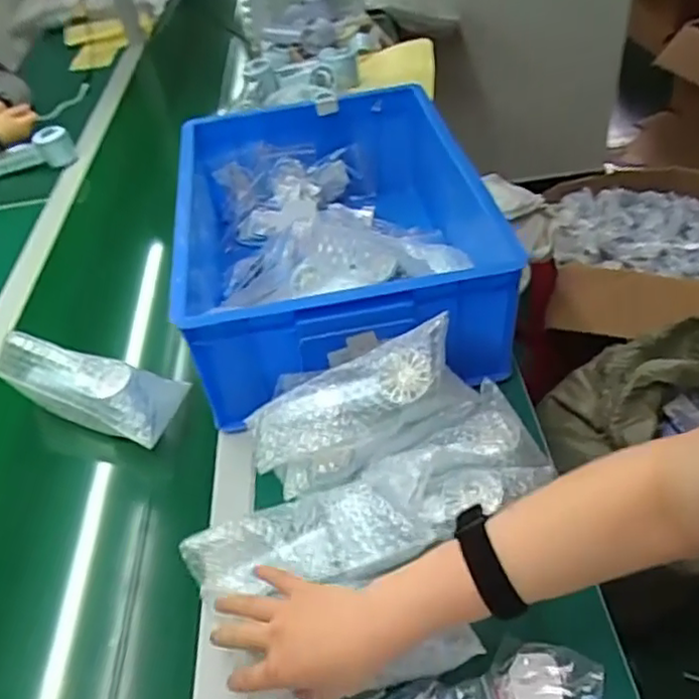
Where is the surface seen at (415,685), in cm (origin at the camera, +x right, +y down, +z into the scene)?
(5.1, 25.7, 51.1)

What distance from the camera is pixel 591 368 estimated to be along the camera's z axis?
3.804ft

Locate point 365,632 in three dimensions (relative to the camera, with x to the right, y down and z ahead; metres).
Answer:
(0.010, 0.186, 0.439)

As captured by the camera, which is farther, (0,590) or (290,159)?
(290,159)

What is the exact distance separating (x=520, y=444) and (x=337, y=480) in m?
0.171

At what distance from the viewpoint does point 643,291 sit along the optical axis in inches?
52.51

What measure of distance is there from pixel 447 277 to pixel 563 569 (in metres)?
0.294

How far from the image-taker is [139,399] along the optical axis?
0.714 metres

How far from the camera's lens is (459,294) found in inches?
25.11

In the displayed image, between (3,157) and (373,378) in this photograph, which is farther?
(3,157)

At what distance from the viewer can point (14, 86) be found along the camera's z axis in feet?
4.609

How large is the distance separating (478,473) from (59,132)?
3.262 ft

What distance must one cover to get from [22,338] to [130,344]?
0.871 meters

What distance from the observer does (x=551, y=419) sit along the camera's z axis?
43.26 inches

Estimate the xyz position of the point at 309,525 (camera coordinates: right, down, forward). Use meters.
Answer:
(-0.032, 0.141, 0.537)

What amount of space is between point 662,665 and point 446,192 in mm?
893

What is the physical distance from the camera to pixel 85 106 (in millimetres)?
1506

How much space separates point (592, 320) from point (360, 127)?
26.37 inches

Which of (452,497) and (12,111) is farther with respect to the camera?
(12,111)

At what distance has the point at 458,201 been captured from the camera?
1.018 m

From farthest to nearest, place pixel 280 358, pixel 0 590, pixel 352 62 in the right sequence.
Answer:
pixel 352 62, pixel 0 590, pixel 280 358

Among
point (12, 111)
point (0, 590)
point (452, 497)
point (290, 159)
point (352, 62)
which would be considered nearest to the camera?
point (452, 497)

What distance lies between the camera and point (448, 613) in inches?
16.87
